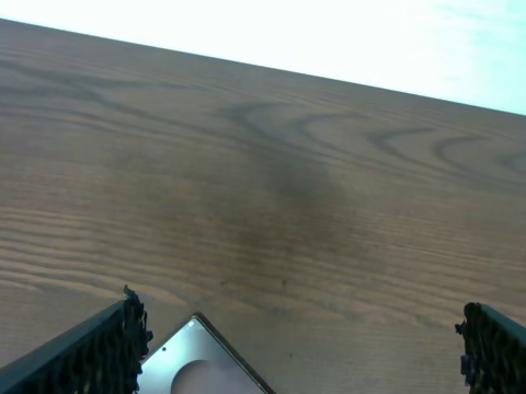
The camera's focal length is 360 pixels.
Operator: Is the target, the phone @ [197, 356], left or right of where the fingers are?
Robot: left
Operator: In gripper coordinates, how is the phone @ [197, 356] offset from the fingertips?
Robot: Left by 10.6 centimeters, down by 20.0 centimeters, forward by 15.5 centimeters.
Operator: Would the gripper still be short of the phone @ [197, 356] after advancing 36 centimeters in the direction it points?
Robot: Nope.
